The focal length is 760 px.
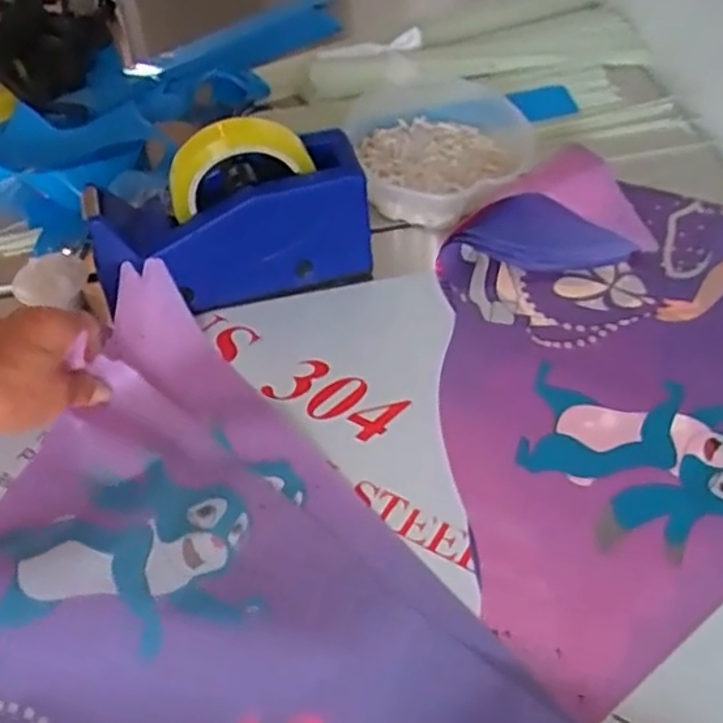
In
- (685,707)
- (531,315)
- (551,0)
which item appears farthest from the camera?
(551,0)

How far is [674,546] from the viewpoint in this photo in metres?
0.455

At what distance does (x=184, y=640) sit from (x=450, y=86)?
56.5 centimetres

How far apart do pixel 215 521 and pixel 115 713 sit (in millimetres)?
115

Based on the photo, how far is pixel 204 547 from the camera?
17.64 inches

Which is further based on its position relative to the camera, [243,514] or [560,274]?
[560,274]

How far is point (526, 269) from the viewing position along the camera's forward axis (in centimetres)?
59.7

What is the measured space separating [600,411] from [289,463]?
211 mm

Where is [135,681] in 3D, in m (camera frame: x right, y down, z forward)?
(-0.121, 0.171, 0.406)

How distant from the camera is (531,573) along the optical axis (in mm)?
449

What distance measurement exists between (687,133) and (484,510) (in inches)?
17.82

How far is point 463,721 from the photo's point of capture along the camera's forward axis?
0.386m

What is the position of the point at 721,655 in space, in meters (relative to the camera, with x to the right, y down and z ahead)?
(0.194, 0.159, 0.410)

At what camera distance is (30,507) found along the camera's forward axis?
0.470 metres

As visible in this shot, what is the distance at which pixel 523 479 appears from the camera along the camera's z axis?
48.6 centimetres

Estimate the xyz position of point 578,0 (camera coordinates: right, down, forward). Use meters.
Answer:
(0.241, -0.400, 0.843)

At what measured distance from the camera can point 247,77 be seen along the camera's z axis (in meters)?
0.763

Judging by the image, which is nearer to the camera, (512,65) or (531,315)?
(531,315)

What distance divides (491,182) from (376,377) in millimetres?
198

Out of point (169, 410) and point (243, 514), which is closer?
point (243, 514)

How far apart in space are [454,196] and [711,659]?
0.379m

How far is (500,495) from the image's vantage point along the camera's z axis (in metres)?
0.479

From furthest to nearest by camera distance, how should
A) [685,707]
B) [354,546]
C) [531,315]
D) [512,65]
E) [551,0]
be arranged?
[551,0] → [512,65] → [531,315] → [354,546] → [685,707]
